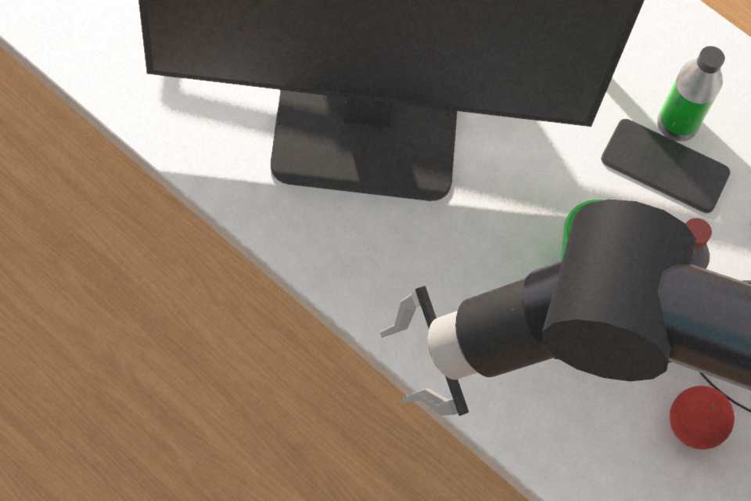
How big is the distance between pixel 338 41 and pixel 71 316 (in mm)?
1023

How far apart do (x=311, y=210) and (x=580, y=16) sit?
407mm

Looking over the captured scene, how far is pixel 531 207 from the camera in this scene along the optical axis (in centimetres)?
174.1

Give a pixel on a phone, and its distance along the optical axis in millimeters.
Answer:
[666, 165], 1772 millimeters

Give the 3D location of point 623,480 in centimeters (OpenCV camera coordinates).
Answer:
(27.5, 25.5, 160.0)

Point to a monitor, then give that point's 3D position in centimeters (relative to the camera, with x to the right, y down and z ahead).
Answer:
[390, 66], at (1.7, -20.7, 162.5)

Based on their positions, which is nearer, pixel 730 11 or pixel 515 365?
pixel 515 365

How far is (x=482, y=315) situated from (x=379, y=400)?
3.888 ft

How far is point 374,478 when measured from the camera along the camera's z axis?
7.711 ft

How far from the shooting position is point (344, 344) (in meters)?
2.448

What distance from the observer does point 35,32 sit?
5.880 feet

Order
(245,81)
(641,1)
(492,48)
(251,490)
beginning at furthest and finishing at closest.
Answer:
(251,490) → (245,81) → (492,48) → (641,1)

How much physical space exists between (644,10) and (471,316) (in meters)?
0.778

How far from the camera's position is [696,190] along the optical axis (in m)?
1.760

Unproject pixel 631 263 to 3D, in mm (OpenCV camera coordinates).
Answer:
(206, 10, 1159)

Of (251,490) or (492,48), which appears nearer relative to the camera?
(492,48)

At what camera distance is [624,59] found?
184.6 cm

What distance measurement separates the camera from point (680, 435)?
1.592m

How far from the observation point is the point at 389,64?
1620mm
